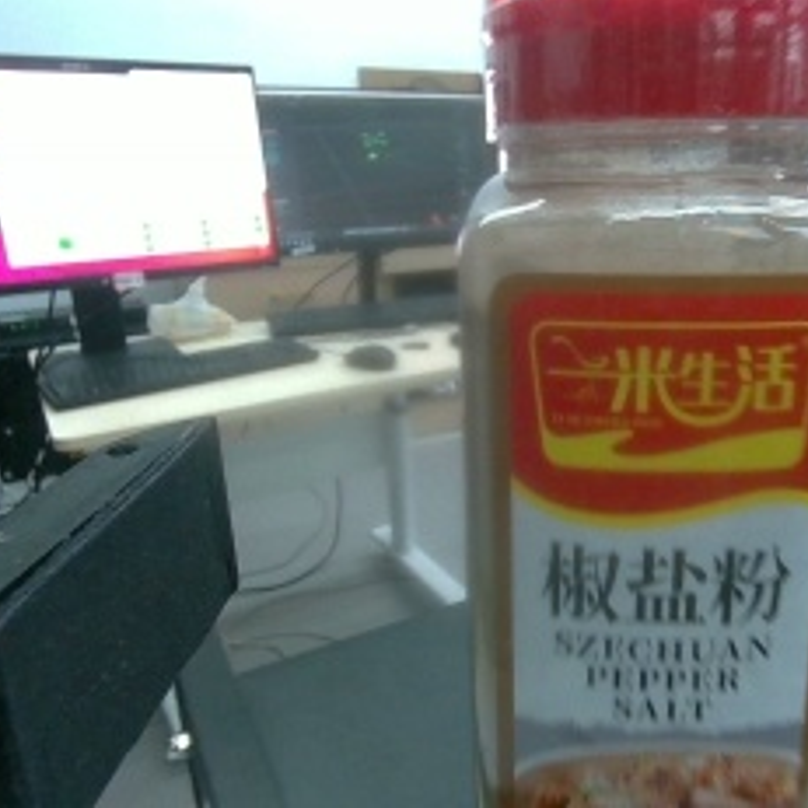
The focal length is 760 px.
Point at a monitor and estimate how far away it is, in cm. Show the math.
Position in the image: (43, 173)
Edge pixels: (36, 289), (48, 58)
Span in pixels = sqrt((48 - 36)^2 + (289 - 58)^2) = 231 px
True span ≈ 36.3 cm
Depth = focal length * true span / span in pixels = 760 * 36.3 / 231 = 119.4 cm
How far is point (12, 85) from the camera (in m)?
1.163
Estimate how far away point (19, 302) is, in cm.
245.2
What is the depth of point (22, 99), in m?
1.172
